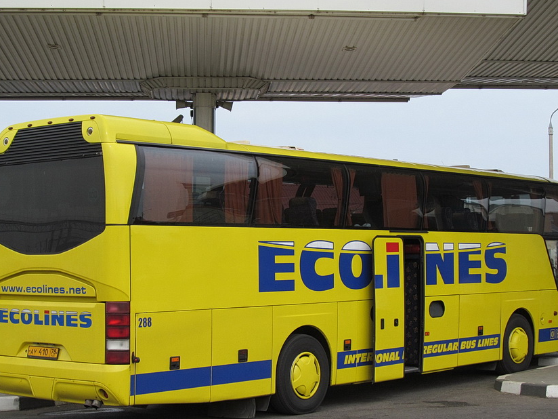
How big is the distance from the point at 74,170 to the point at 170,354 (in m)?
2.19

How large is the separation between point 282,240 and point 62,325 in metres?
2.82

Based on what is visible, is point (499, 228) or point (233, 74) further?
point (233, 74)

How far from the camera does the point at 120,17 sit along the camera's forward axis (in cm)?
1278

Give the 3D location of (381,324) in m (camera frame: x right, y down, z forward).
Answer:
(1.41, 1.58, 11.03)

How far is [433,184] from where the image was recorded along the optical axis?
40.2 ft

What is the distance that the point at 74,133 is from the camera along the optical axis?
8536 mm

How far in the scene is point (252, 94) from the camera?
16811 millimetres

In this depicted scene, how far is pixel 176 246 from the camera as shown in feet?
28.1

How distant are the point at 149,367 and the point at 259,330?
1652 mm

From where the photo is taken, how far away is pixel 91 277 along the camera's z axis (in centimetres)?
816

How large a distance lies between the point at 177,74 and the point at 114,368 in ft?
29.4

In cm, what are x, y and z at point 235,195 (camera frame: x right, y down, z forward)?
(-50, -16, 931)

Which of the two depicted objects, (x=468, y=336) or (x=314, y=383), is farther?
(x=468, y=336)

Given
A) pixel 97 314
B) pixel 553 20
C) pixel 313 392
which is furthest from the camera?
pixel 553 20

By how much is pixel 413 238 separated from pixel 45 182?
5.46m

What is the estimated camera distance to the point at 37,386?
8540mm

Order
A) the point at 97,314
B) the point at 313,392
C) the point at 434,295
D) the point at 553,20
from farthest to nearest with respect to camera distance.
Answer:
the point at 553,20
the point at 434,295
the point at 313,392
the point at 97,314

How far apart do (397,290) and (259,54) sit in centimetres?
560

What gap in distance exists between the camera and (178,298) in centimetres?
860

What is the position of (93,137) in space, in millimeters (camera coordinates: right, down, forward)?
(-1907, -735, 8307)

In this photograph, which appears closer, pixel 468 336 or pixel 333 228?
pixel 333 228

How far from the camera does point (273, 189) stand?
9.82 m
